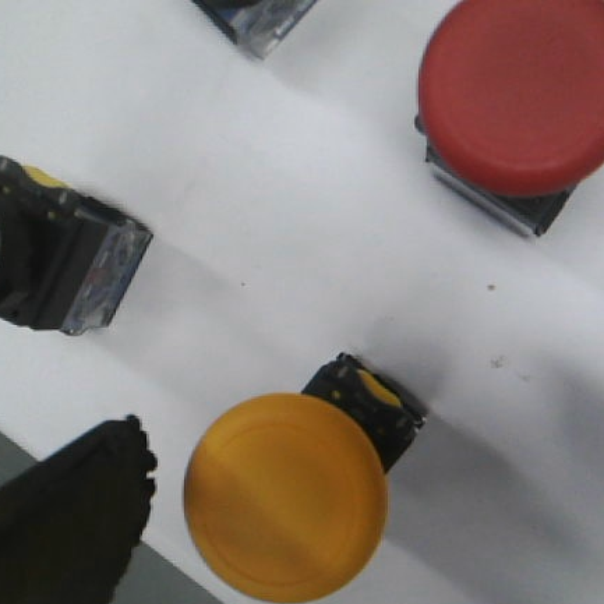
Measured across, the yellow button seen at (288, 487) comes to 38mm.
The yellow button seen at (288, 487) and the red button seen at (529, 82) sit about 83mm from each other.
